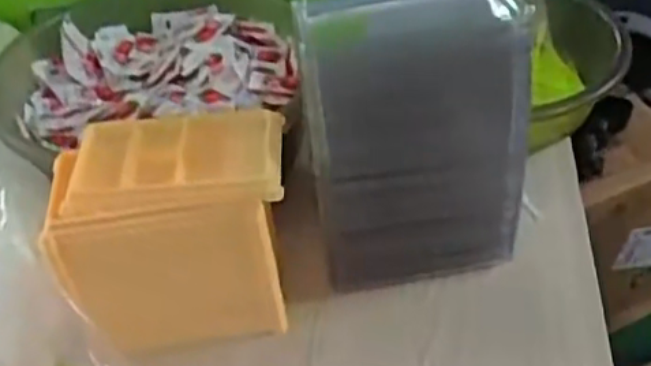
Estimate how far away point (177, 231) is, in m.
0.511
